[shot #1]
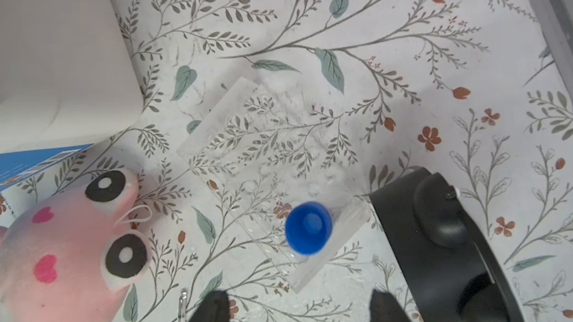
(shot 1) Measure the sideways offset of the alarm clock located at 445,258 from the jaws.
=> Compared with the fingertips, the alarm clock located at 445,258 sits off to the side by 7.8 cm right.
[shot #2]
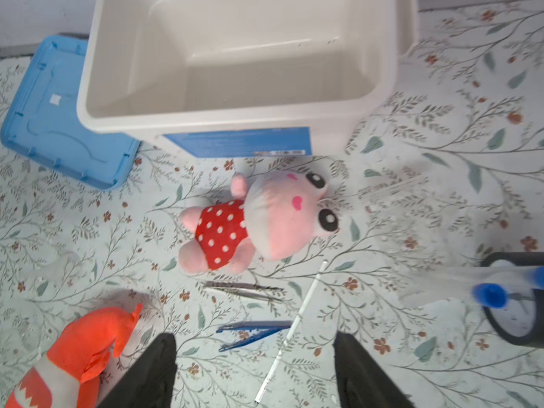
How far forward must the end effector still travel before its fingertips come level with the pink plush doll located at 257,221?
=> The approach depth from the fingertips to the pink plush doll located at 257,221 is about 21.0 cm.
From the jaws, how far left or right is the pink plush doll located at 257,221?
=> The lateral move that lines the hand up with the pink plush doll located at 257,221 is 0.5 cm right.
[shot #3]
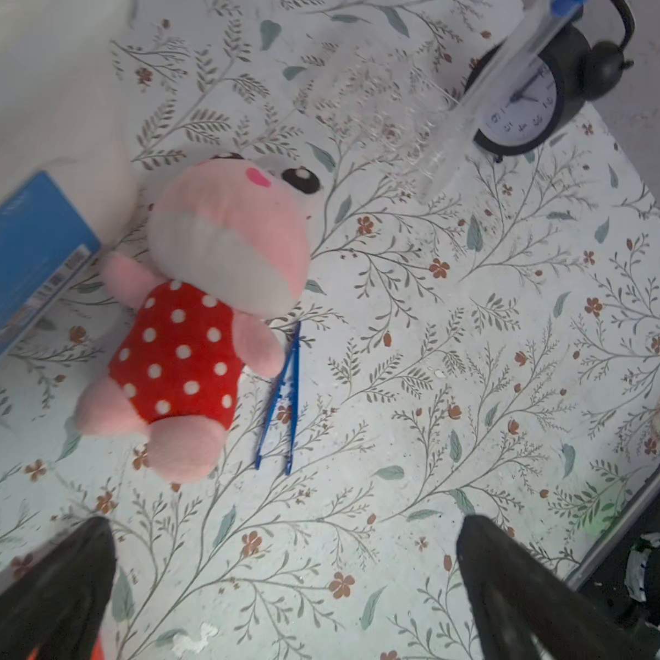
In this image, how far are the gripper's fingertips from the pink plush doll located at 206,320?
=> The pink plush doll located at 206,320 sits 14.4 cm from the gripper's fingertips.
